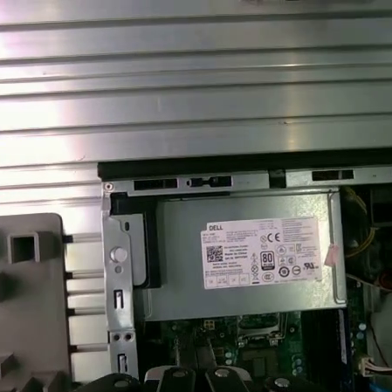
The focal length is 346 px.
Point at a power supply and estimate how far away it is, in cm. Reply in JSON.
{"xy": [243, 253], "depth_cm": 22.4}
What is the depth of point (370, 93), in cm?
39.4
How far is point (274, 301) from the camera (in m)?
0.224
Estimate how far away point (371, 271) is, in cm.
37.3
